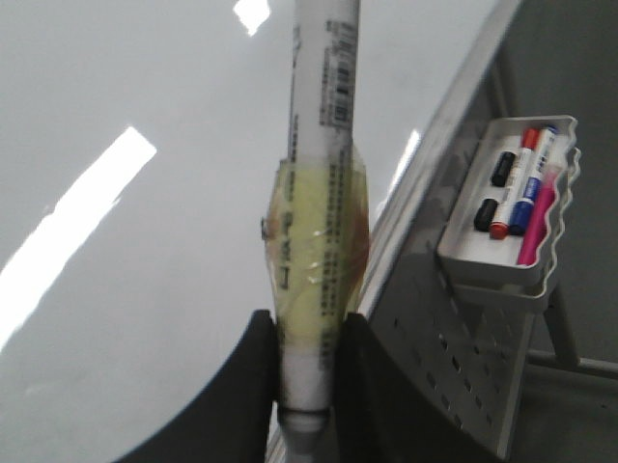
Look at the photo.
Find the distance between the marker at (x=323, y=145) and the camera.
Answer:
about 9.6 centimeters
How far from the camera would you say the whiteboard at (x=126, y=290) is?
Answer:
about 22.9 centimeters
Find which of the point at (x=499, y=264) and the point at (x=311, y=294) lies farther from the camera.
Answer:
the point at (x=499, y=264)
the point at (x=553, y=225) further from lens than the point at (x=548, y=439)
Answer:
no
Estimate depth: the point at (x=371, y=199).
Answer:
about 28.7 centimeters
